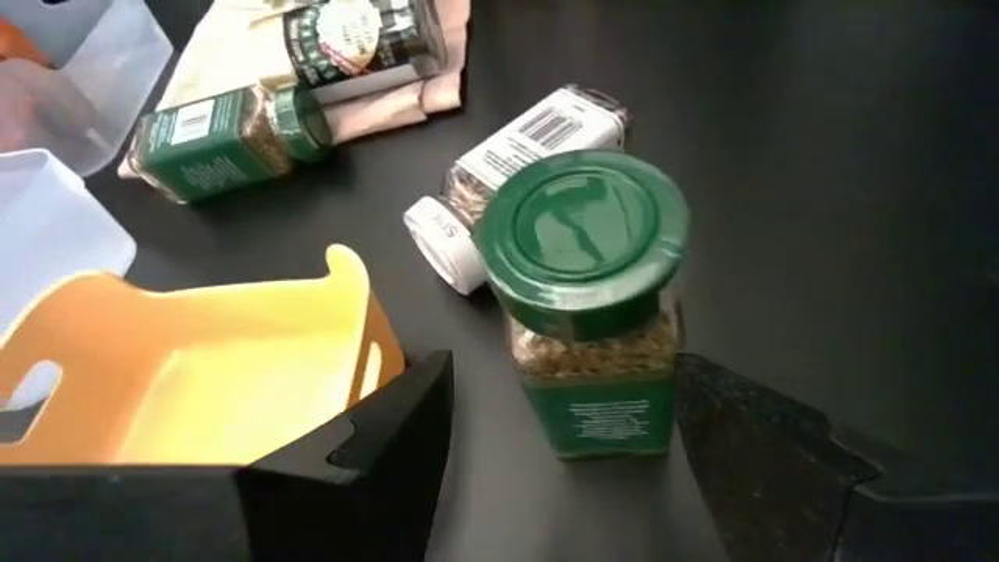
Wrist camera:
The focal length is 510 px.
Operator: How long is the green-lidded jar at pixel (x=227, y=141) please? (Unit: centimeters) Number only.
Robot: 11.3
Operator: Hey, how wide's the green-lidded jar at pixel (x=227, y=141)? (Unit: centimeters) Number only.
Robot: 5.2
